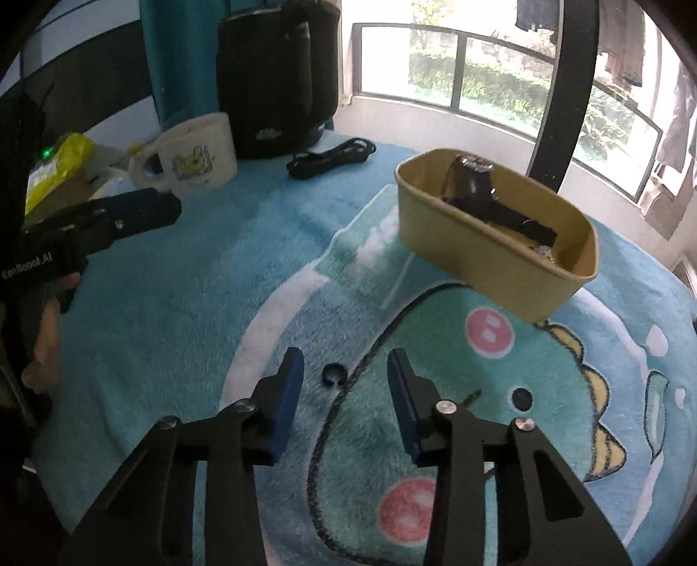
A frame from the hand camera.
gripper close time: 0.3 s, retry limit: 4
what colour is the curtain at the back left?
it's teal.
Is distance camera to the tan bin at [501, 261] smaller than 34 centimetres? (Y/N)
Y
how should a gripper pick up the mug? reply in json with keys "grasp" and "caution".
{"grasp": "close gently on the handle or around the sides", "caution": "keep it upright in case there's something inside"}
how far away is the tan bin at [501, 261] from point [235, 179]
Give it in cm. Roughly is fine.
Approx. 29 centimetres
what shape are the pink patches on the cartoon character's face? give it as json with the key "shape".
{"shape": "round"}
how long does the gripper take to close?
0.3 s
